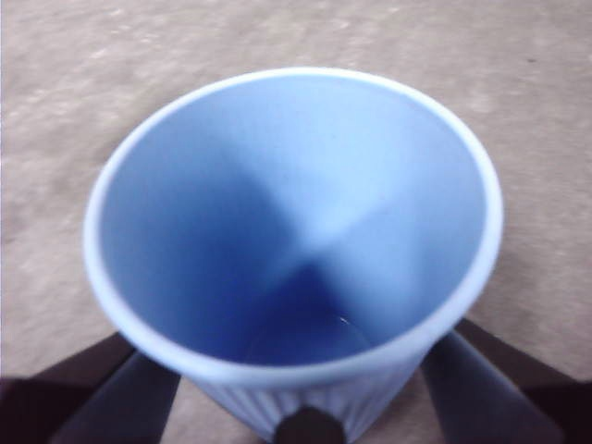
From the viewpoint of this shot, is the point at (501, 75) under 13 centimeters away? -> No.
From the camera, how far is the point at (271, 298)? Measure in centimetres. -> 15.7 centimeters or so.
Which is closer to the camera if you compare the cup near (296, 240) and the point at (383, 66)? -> The cup near (296, 240).
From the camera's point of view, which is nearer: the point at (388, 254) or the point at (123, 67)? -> Pretty sure it's the point at (388, 254).
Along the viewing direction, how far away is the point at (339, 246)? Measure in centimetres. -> It's 14.0 centimeters away.
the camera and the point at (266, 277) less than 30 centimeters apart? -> Yes.
